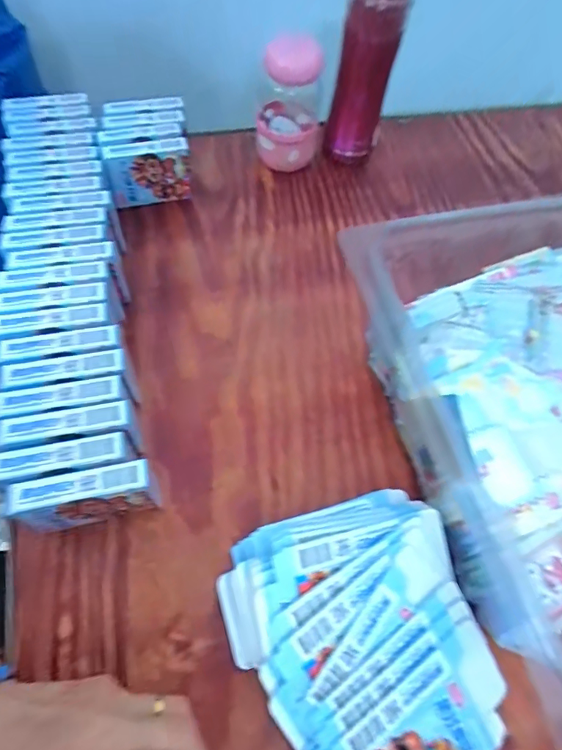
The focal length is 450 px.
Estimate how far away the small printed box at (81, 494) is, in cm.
33.9
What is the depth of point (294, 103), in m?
0.491
